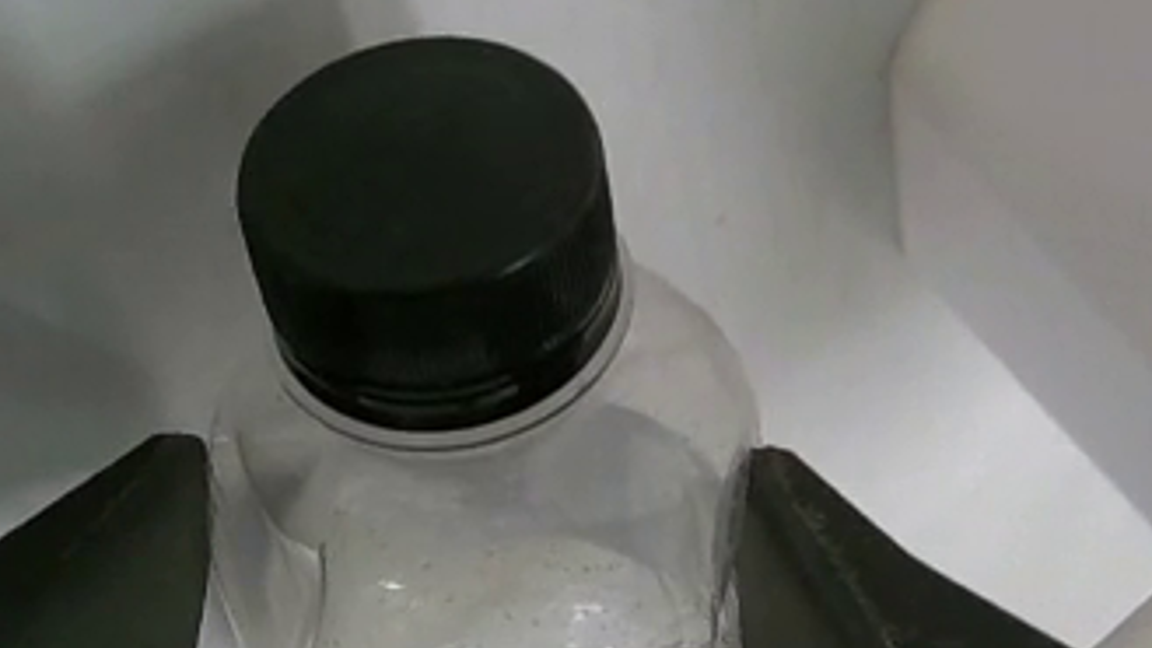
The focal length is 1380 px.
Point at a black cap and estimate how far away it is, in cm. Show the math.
Pixel: (425, 215)
Opposite edges: (383, 45), (486, 420)
Size in pixels = sqrt((486 - 383)^2 + (420 - 45)^2) = 389 px
Real size: about 3.3 cm
Depth = focal length * real size / size in pixels = 1380 * 3.3 / 389 = 11.7 cm
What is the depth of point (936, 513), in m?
0.397
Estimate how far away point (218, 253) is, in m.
0.141
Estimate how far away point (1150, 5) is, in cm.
17.0
